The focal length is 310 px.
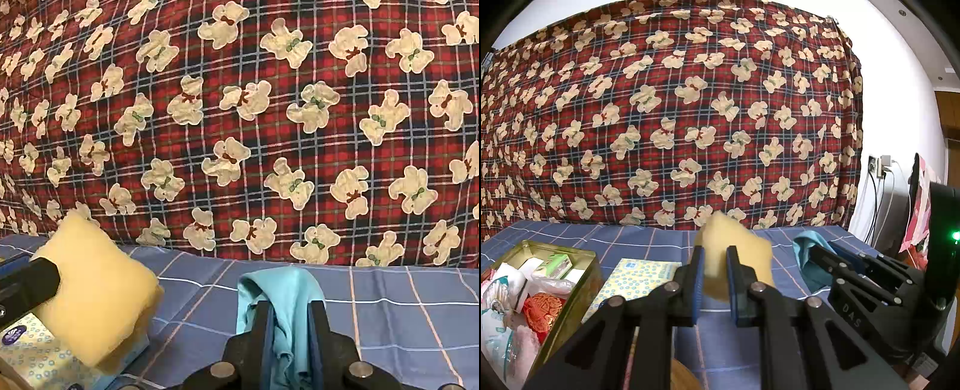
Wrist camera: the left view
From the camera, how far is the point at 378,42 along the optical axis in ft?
1.195

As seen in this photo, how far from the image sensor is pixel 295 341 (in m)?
0.103

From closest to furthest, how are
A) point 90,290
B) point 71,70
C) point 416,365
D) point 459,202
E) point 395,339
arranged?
point 90,290, point 416,365, point 395,339, point 459,202, point 71,70

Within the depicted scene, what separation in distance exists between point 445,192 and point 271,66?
310 mm

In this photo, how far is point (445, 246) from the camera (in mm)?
387

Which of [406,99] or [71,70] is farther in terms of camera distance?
[71,70]

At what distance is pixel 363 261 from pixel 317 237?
0.268ft

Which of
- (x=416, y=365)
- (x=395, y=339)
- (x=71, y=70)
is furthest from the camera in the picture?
(x=71, y=70)

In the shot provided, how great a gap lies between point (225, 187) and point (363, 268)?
238mm

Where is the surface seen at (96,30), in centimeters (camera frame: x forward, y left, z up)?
(46.2, 27.3, 30.4)

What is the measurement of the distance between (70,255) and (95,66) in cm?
45.0

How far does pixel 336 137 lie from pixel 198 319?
0.977ft

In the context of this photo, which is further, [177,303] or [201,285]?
[201,285]

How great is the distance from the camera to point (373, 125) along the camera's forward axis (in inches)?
15.48

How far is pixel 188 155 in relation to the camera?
458mm

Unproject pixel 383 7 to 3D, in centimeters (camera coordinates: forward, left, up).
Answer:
(35.0, -19.4, 28.4)

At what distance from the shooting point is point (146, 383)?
204 millimetres

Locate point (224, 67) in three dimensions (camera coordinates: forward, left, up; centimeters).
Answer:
(41.6, 2.7, 18.4)

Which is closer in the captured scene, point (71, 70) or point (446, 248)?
point (446, 248)

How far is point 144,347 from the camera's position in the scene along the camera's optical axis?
0.247 metres

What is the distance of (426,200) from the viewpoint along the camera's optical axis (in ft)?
1.261

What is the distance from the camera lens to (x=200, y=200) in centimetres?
47.2

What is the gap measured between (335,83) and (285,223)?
0.218 m
